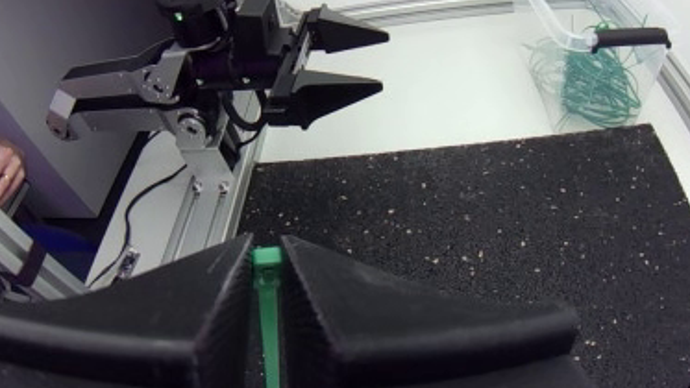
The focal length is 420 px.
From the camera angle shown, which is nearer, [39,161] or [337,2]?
[337,2]

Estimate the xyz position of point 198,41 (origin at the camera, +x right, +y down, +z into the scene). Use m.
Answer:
(-0.145, -0.153, 0.384)

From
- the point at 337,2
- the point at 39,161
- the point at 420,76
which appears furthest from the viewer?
the point at 39,161

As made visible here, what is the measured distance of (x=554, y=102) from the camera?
52.3 cm

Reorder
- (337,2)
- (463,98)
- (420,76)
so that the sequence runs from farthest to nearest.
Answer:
(337,2), (420,76), (463,98)

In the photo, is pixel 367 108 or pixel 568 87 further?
pixel 367 108

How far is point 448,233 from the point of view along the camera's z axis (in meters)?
0.467

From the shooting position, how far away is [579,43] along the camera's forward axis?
1.262 ft

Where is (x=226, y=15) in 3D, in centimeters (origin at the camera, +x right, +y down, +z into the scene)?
(-11.6, -17.9, 38.3)

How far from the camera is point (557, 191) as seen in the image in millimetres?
467

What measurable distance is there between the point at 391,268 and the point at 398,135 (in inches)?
8.44

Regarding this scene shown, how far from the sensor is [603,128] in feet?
1.670

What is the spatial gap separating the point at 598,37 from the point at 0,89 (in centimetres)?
157.8

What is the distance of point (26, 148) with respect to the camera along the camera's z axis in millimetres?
1225

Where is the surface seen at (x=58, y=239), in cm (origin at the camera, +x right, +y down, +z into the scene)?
(-76.4, 15.0, 94.8)

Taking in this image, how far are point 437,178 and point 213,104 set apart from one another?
11.36 inches

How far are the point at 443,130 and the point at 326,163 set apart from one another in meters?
0.172

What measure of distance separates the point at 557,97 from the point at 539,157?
0.086 m

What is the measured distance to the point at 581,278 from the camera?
0.396 metres

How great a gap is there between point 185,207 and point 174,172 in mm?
127

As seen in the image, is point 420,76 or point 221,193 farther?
point 420,76

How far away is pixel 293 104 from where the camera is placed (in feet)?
1.193

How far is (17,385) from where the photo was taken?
31mm
